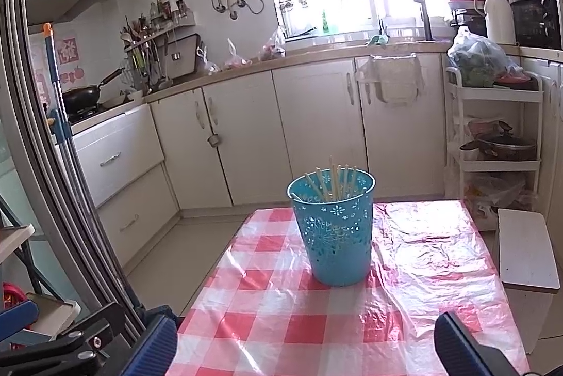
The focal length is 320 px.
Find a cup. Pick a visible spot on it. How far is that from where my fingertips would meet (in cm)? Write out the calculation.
Where the fingertips would meet: pixel (308, 316), depth ≈ 12.9 cm
Cup: pixel (338, 235), depth ≈ 44.7 cm
Forward = object depth − fingertip depth = 44.7 − 12.9 = 31.8 cm
Right of the fingertips ≈ 4.4 cm
Down from the fingertips ≈ -2.8 cm
Distance = √(forward² + right² + down²) = √(31.8² + 4.4² + (-2.8)²) = 32.2 cm
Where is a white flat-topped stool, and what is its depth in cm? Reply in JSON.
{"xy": [526, 253], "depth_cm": 69.3}
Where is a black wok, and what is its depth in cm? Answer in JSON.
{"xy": [84, 93], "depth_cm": 124.8}
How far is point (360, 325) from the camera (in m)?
0.42
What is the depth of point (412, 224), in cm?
61.9
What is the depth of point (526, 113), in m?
1.03
